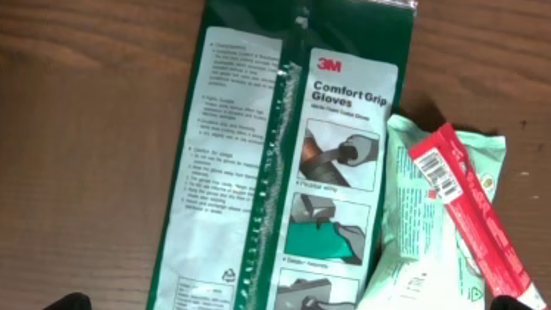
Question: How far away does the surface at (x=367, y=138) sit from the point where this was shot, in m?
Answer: 0.310 m.

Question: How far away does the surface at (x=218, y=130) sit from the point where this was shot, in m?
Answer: 0.301 m.

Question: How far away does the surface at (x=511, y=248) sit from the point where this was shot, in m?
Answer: 0.302 m.

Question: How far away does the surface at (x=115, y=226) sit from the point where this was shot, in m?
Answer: 0.304 m.

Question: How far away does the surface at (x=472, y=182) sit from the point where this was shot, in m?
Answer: 0.291 m.

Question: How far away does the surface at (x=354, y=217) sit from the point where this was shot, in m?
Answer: 0.303 m.

